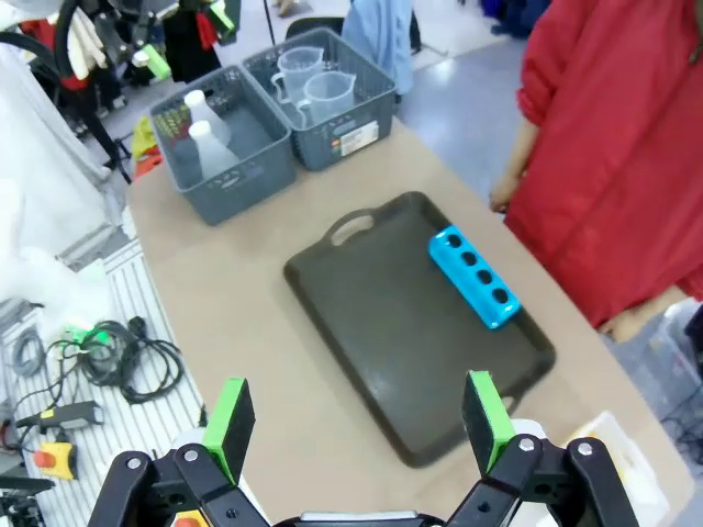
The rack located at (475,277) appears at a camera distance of 58.0 centimeters.
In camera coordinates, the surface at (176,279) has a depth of 69.0 centimeters.
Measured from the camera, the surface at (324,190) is 75.1 centimeters away.
